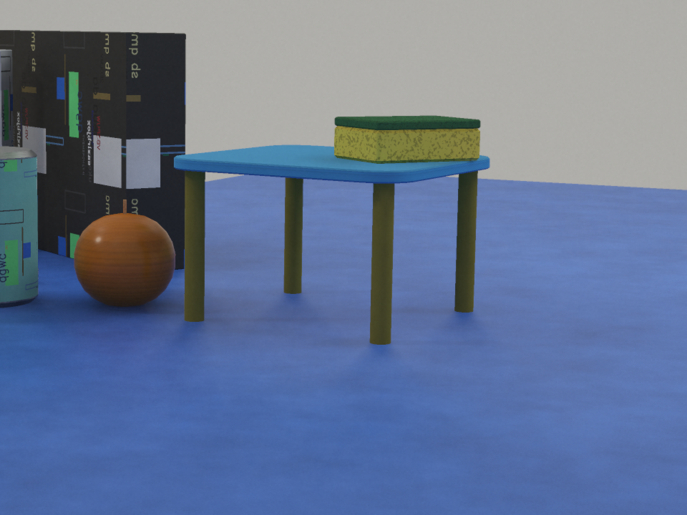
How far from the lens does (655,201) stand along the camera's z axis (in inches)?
74.15

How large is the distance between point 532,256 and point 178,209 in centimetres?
33.6

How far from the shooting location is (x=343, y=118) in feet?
3.368

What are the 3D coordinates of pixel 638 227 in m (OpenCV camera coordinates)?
(0.314, -0.032, 1.609)

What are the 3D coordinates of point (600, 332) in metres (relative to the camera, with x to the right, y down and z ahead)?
(0.174, 0.051, 1.022)

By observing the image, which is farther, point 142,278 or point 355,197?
point 355,197

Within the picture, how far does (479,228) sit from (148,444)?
35.20 inches

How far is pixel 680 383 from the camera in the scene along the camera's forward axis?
0.876 m

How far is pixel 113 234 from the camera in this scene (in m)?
1.054

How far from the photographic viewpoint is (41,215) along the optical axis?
1353 mm

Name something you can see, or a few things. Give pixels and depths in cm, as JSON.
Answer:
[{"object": "box", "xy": [101, 128], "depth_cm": 125.0}]

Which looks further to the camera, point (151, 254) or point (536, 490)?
point (151, 254)

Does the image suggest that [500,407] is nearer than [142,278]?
Yes

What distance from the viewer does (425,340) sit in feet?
3.235

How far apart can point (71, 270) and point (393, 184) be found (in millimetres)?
392

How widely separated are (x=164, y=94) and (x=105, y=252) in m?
0.225

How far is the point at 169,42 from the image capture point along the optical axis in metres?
1.229

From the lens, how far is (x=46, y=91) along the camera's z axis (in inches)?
52.26
